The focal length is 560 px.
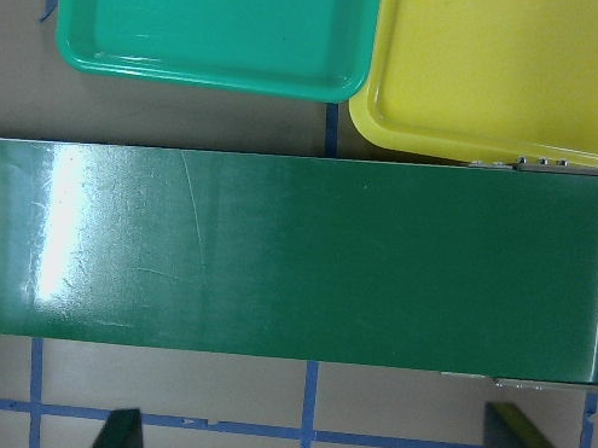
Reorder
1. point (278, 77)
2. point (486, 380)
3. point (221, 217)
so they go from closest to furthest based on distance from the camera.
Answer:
point (221, 217) → point (278, 77) → point (486, 380)

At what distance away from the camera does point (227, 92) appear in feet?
1.524

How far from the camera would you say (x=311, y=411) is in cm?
49.3

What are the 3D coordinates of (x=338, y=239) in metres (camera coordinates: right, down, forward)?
(0.029, 0.011, 0.407)

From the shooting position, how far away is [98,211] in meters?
0.408

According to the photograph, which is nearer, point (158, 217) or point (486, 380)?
point (158, 217)

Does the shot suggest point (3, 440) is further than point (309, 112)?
Yes

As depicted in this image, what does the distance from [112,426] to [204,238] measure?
0.919ft

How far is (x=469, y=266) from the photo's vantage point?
0.408m

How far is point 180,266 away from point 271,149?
128 millimetres

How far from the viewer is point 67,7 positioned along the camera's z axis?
1.425 feet

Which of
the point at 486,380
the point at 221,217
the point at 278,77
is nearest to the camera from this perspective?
the point at 221,217

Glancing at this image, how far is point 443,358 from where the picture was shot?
0.413m

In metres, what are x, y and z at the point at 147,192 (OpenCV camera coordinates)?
(-0.111, -0.023, 0.406)

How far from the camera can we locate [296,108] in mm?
465

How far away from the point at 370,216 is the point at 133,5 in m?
0.260

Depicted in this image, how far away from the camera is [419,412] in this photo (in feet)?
1.613

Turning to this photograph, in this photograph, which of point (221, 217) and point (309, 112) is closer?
point (221, 217)

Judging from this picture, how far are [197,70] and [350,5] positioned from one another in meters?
0.132

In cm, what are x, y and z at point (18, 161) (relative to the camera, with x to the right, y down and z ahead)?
(-20.8, -4.7, 40.6)

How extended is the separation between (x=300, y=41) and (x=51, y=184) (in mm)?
224

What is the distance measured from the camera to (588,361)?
1.351 ft

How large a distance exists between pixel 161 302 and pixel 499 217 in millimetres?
251
